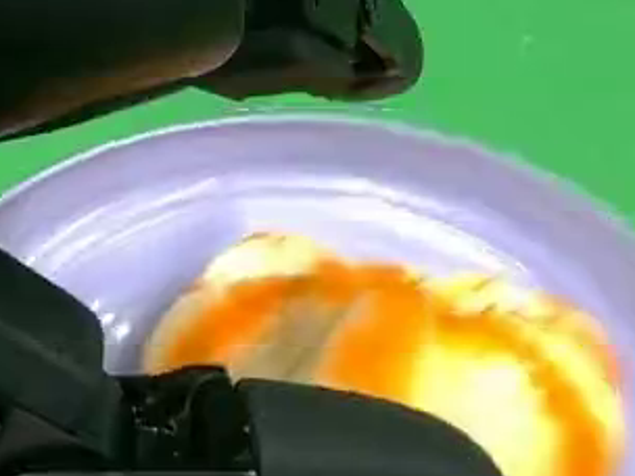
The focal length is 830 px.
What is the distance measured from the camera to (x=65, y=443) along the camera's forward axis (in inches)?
3.41

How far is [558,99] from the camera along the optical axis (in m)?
0.344

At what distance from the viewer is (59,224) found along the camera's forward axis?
23.2cm

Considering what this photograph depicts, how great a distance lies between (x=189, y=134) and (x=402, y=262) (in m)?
0.077

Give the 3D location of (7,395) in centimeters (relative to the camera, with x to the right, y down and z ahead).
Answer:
(-3.3, 1.7, 8.5)

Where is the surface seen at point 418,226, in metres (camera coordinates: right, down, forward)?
(0.030, -0.003, 0.251)

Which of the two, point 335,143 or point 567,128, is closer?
point 335,143

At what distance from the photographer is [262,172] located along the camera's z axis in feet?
0.862

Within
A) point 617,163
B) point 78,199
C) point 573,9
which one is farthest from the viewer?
point 573,9

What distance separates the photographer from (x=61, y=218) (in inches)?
9.15

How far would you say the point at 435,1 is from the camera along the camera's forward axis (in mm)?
423

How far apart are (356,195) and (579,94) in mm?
137

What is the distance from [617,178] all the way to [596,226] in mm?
77

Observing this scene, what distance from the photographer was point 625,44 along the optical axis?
38.9cm

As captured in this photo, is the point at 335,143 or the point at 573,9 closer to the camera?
the point at 335,143

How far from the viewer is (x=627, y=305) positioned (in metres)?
0.214

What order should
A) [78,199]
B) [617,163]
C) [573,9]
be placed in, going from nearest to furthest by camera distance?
[78,199] → [617,163] → [573,9]

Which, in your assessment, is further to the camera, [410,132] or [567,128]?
[567,128]

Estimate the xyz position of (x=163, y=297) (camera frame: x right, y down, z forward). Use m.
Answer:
(-0.043, 0.017, 0.228)

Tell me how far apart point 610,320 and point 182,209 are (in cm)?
12.5

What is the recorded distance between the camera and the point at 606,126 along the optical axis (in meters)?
0.327

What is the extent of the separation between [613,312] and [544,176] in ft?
0.153

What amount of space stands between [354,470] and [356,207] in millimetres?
164
